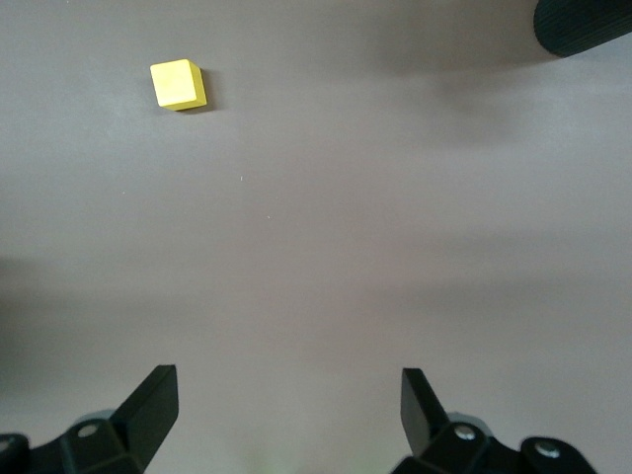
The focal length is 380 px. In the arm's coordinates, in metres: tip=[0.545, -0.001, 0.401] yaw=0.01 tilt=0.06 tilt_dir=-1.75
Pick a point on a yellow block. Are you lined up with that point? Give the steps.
Yellow block: pixel (179, 84)
Spot straight below the gripper: (311, 230)
Offset right in the image ≈ -0.161 m
Offset up in the image ≈ 0.195 m
Image right, in the arm's axes = (cos(yaw), sin(yaw)) = (cos(0.01), sin(0.01)) = (1.000, 0.010)
Image up, in the arm's axes = (-sin(yaw), cos(yaw)) = (-0.010, 1.000)
Move = offset right × image right + offset up × image up = -0.161 × (1.000, 0.010) + 0.195 × (-0.010, 1.000) = (-0.163, 0.193) m
Target = tip + move = (0.545, -0.001) + (-0.163, 0.193) = (0.382, 0.192) m
Distance to move = √((-0.163)² + 0.193²) = 0.253 m
Lined up (within 0.02 m)? 0.253 ≥ 0.02, so no
